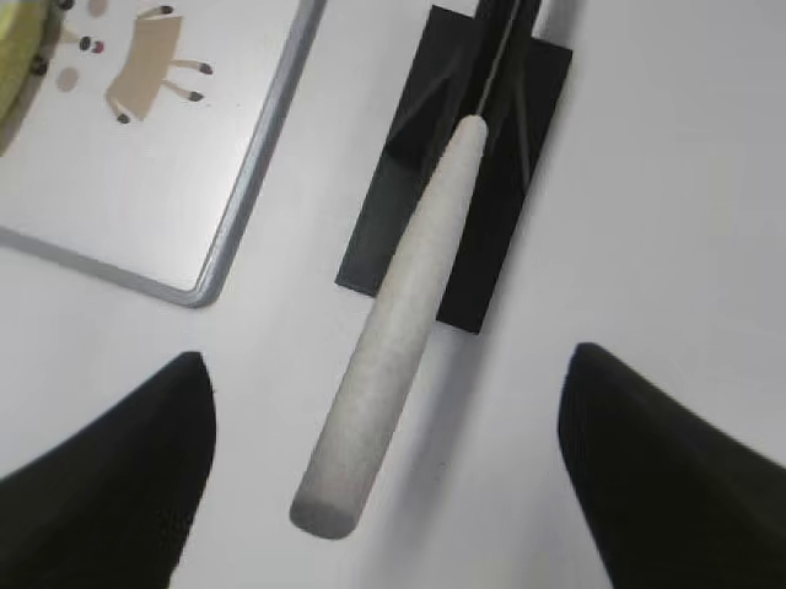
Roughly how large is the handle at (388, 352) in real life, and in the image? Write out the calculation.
Actual size ≈ 12.5 cm
Edges: (316, 534), (482, 120)
Size in pixels = √((482 - 316)² + (534 - 120)²) = 446 px
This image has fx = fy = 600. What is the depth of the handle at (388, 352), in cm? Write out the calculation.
Depth = focal length · actual size / size in pixels = 600 · 12.5 / 446 = 16.8 cm
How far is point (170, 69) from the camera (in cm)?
31.3
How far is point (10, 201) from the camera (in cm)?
31.0
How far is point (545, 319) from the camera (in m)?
0.31
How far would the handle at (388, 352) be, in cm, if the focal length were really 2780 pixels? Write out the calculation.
Depth = focal length · actual size / size in pixels = 2780 · 12.5 / 446 = 77.9 cm
